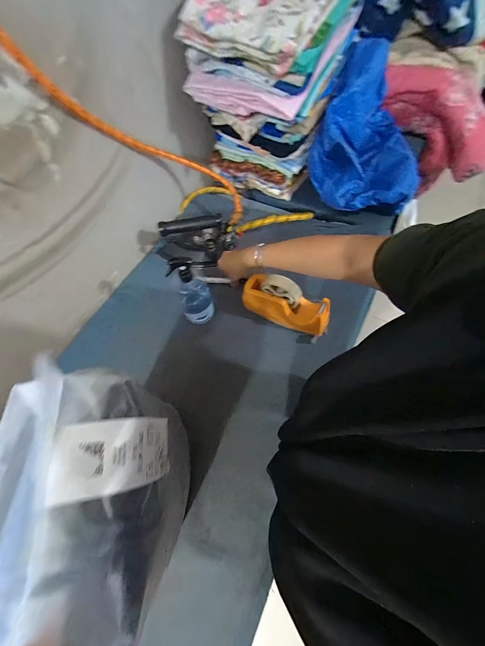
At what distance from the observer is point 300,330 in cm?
58.2

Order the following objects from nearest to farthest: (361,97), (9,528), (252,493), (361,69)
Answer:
(9,528)
(252,493)
(361,69)
(361,97)

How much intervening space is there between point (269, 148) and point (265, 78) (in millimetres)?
176

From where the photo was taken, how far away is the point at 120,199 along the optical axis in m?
0.599

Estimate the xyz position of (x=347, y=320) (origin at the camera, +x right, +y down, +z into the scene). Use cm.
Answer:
(23.7, -0.7, 58.2)

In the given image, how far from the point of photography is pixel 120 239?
0.644 metres

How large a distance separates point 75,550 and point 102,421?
87 millimetres

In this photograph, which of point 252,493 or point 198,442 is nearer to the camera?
point 252,493

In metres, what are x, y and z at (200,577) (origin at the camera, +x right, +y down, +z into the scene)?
(-0.069, 0.418, 0.423)

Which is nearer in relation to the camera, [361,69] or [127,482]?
[127,482]

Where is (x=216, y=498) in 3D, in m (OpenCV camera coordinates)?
(-0.045, 0.306, 0.449)

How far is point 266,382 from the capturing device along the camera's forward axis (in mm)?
560

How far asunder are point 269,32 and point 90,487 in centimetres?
69.7

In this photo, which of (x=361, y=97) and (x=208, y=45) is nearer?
(x=208, y=45)

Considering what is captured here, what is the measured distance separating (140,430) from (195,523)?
0.309m

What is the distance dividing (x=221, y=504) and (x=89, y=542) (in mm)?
309

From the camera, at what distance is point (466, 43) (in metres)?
0.832

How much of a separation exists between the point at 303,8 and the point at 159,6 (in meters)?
0.259

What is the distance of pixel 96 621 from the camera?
181mm

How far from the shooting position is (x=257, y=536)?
1.444 feet

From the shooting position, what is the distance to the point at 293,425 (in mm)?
328

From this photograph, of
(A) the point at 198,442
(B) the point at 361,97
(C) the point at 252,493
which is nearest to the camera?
(C) the point at 252,493

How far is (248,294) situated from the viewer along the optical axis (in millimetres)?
576
